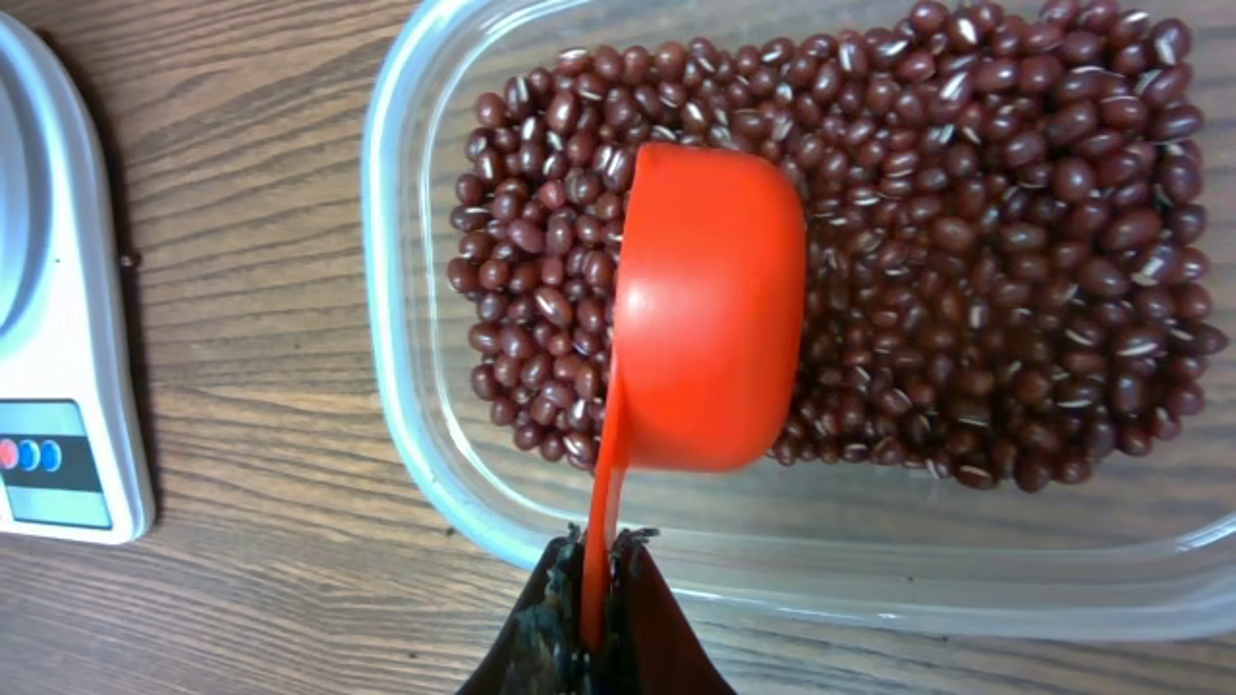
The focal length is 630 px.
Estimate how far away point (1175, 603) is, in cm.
14.4
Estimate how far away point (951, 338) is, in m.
0.126
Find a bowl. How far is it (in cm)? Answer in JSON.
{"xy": [842, 543], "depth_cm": 16.8}
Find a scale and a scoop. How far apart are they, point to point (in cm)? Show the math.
Scale: at (74, 479), depth ≈ 25.0 cm
Scoop: at (715, 232), depth ≈ 9.3 cm
Gap across the image ≈ 24.3 cm
Depth gap = 25.0 - 9.3 = 15.7 cm
Total distance = √(gap across the image² + depth gap²) = √(24.3² + 15.7²) = 28.9 cm
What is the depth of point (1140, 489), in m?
0.144
